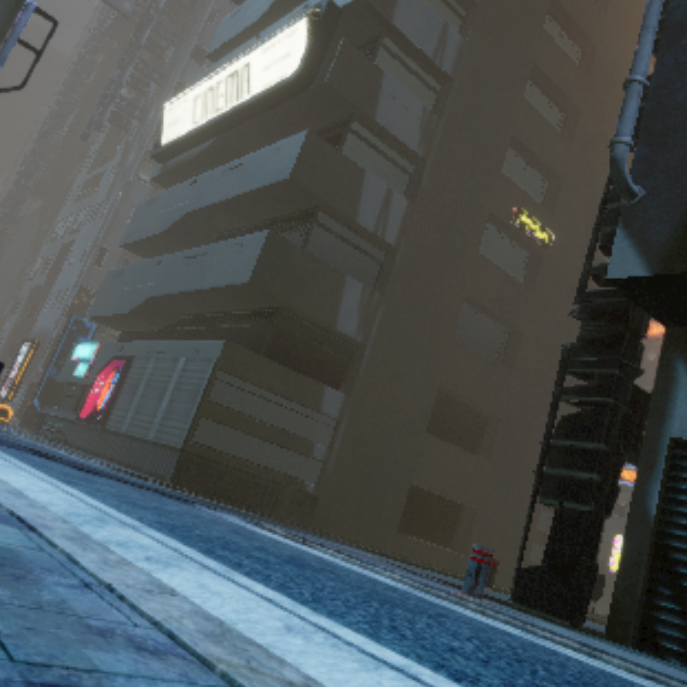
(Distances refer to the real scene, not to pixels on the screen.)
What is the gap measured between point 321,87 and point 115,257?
2732cm

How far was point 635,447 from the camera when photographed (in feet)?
33.4

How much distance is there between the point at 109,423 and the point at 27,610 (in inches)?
778

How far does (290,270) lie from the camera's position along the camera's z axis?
59.4 feet

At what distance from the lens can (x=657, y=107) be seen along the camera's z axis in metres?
8.84

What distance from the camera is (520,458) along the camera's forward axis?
23.4m

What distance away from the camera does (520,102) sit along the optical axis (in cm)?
2351

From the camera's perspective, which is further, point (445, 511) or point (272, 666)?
point (445, 511)

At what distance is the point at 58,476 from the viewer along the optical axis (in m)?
7.13

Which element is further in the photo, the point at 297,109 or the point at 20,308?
the point at 20,308

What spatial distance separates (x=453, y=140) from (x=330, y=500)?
451 inches

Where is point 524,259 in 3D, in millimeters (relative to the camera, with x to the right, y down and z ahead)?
(6456, -3009, 24500)

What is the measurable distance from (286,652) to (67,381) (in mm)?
24964

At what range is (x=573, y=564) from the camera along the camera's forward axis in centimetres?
900

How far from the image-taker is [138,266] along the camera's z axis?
24.7m

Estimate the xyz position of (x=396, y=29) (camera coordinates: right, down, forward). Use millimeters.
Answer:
(1599, -9254, 20330)

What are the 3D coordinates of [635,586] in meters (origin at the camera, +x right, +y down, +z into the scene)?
(3.46, 2.86, 8.26)

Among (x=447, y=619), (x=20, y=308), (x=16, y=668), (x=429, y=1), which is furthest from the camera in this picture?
(x=20, y=308)

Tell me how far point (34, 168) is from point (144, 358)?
4281 cm

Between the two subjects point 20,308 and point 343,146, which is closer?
point 343,146

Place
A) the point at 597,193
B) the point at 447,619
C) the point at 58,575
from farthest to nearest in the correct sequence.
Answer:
1. the point at 597,193
2. the point at 447,619
3. the point at 58,575

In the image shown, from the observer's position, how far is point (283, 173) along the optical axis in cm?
1845

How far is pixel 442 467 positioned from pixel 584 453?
11984mm
